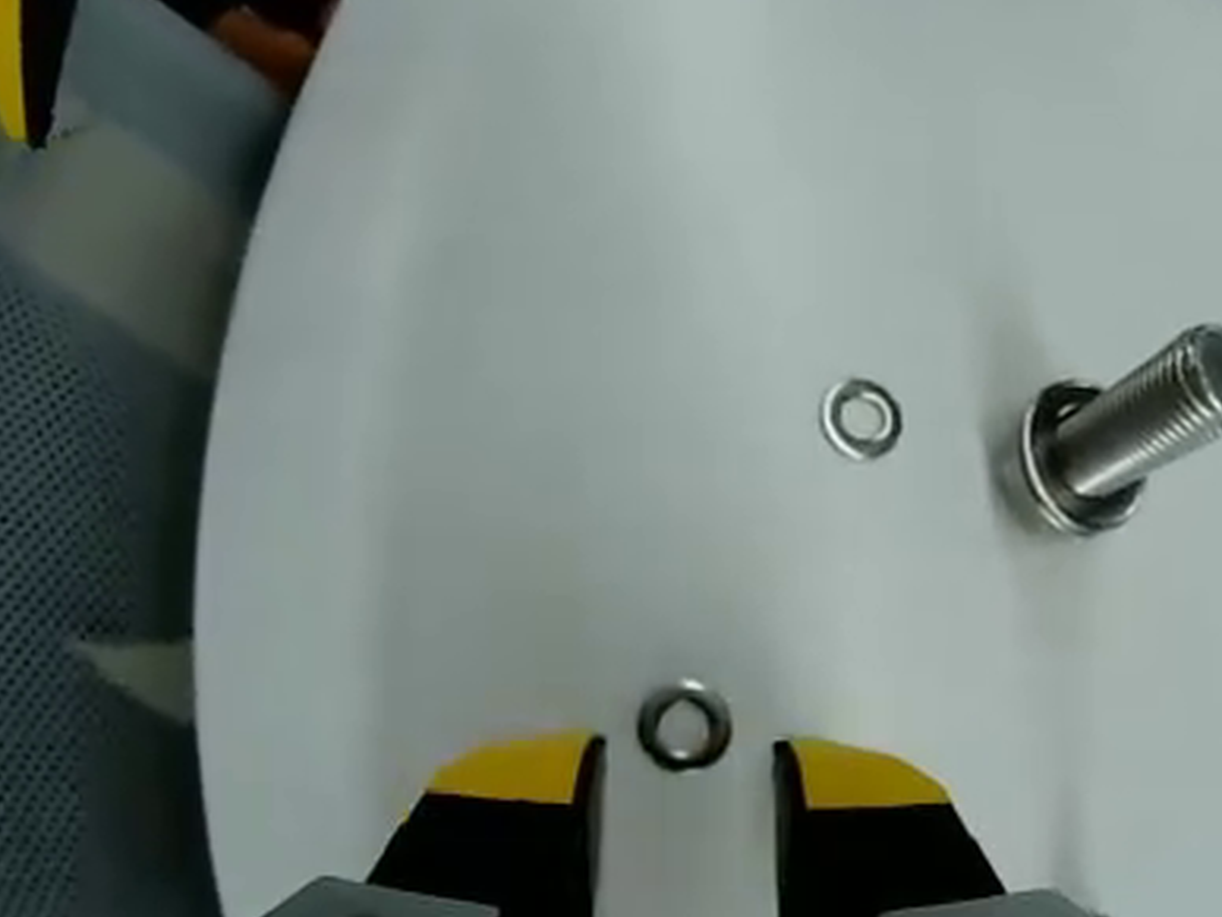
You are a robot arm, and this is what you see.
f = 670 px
If you ran np.flipud on the photo, which side would the large upright bolt at column 1138, row 423 appear on, right or left?
right
If a banner gradually covered the image from the bottom up, which of the washer at column 685, row 726 or the large upright bolt at column 1138, row 423 would be hidden first?
the washer
Suppose a light puff of air blows the washer at column 685, row 726 slightly toward the camera's right. Do the washer at column 685, row 726 and the large upright bolt at column 1138, row 423 end up further apart or closer together?
closer together
